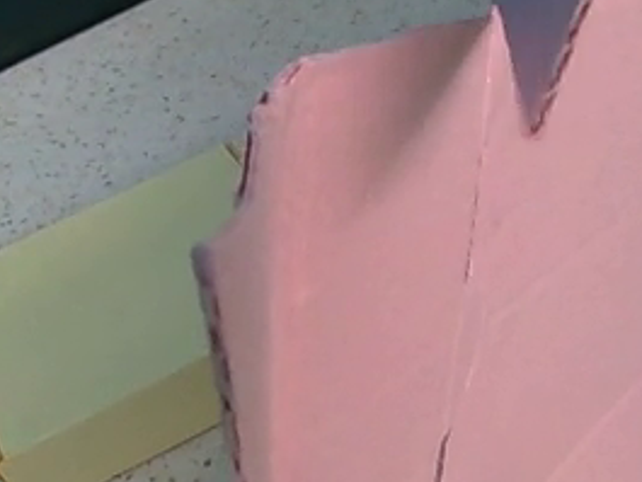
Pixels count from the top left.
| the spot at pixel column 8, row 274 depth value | 38.9 cm |
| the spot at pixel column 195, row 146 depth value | 49.0 cm |
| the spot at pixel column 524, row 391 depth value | 17.7 cm |
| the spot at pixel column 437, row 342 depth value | 13.7 cm |
